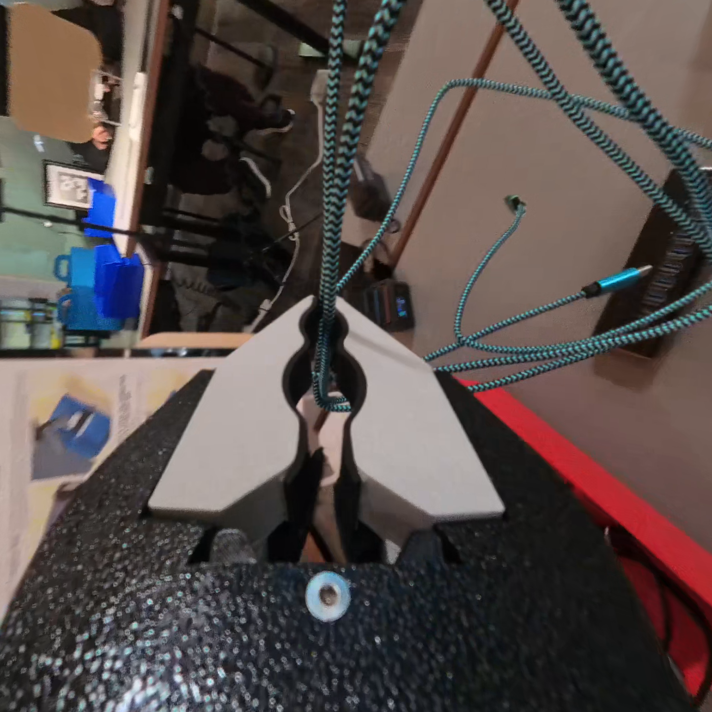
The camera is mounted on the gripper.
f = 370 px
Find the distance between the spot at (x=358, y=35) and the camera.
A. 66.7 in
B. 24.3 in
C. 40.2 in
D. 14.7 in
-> A. 66.7 in
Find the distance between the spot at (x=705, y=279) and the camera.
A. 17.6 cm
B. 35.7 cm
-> B. 35.7 cm
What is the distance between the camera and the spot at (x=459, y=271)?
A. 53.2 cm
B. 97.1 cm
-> A. 53.2 cm
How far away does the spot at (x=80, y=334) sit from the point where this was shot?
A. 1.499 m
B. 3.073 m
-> B. 3.073 m
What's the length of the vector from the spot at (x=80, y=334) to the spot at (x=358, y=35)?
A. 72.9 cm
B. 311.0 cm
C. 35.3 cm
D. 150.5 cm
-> B. 311.0 cm
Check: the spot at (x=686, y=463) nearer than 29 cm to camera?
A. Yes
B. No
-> B. No
